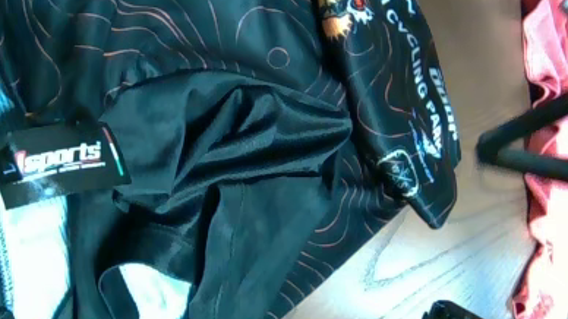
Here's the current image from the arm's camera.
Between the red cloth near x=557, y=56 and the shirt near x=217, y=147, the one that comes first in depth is the shirt.
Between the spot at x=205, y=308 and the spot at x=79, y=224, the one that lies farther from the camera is the spot at x=205, y=308.
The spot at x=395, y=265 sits 406 mm from the camera.
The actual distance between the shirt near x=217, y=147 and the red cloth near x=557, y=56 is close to 653 mm.
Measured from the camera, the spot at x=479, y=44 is 579 mm away.
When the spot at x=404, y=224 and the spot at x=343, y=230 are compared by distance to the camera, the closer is the spot at x=343, y=230.
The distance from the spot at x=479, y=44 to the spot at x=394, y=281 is 321 mm.
